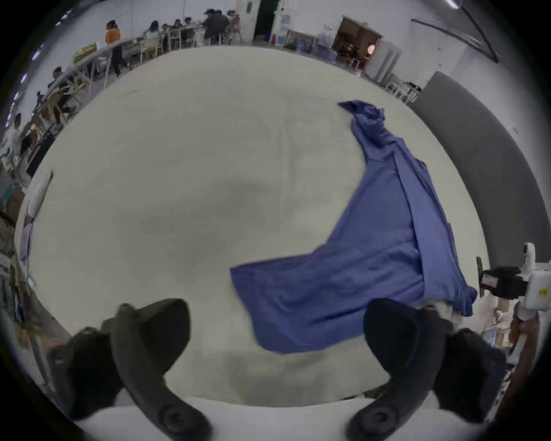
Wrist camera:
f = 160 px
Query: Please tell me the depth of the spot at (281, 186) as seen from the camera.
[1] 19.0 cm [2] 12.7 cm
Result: 1
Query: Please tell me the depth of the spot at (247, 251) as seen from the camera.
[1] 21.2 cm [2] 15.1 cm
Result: 2
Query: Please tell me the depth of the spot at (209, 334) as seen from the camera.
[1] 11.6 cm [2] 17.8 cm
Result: 1
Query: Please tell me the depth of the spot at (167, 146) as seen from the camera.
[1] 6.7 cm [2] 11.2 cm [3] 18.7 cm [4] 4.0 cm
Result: 3
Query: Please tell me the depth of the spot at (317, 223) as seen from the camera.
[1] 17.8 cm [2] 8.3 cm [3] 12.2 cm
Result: 1
